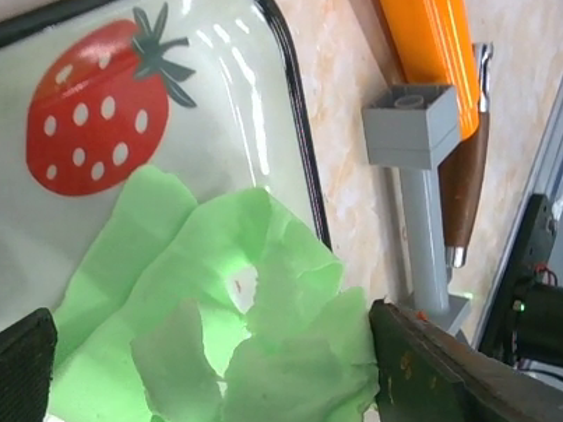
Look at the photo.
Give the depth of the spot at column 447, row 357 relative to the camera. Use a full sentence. The camera is separated from the spot at column 447, row 357 by 116 mm.
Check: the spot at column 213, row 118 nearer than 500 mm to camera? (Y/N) Y
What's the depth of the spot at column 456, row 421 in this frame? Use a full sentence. The distance between the lens and the spot at column 456, row 421 is 97 mm.
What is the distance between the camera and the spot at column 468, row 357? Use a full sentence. The z-distance from the camera to the spot at column 468, row 357 is 114 mm.
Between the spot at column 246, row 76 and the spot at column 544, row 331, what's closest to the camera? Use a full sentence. The nearer to the camera, of the spot at column 246, row 76 and the spot at column 544, row 331, is the spot at column 246, row 76.
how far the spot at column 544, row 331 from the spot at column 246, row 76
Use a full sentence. The direct distance between the spot at column 544, row 331 and the spot at column 246, row 76 works out to 358 mm.
